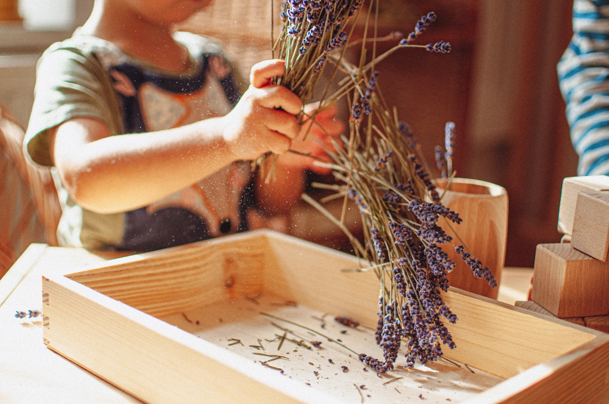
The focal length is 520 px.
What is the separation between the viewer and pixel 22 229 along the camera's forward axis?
120 cm

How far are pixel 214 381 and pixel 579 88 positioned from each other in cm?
94

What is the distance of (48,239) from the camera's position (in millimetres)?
1121

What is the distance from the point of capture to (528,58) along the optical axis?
2471 millimetres

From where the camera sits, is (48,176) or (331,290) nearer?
(331,290)

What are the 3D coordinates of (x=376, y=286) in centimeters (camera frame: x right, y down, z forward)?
(9, 10, 62)

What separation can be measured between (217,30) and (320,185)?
0.22m

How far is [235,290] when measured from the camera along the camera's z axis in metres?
0.70

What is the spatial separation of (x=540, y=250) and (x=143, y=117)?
1.62ft

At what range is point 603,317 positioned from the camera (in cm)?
52

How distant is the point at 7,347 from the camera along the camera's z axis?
54 centimetres

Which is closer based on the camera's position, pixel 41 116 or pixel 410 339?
pixel 410 339

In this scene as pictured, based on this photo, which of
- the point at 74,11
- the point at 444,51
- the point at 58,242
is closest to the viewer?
the point at 444,51

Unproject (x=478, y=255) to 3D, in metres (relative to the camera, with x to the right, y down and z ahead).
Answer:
(0.20, 0.06, 0.58)

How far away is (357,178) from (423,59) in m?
1.53

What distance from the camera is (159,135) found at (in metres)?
0.59

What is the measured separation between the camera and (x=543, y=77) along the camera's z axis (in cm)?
253

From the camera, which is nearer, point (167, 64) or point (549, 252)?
point (549, 252)

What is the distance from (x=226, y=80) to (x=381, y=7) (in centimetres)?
106

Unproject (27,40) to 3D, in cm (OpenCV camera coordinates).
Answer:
(-79, -46, 148)

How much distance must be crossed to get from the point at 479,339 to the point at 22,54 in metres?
1.46

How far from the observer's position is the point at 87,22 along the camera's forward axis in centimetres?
70

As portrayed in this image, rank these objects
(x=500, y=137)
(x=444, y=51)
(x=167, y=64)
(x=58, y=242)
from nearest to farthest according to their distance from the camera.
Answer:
(x=444, y=51) → (x=167, y=64) → (x=58, y=242) → (x=500, y=137)
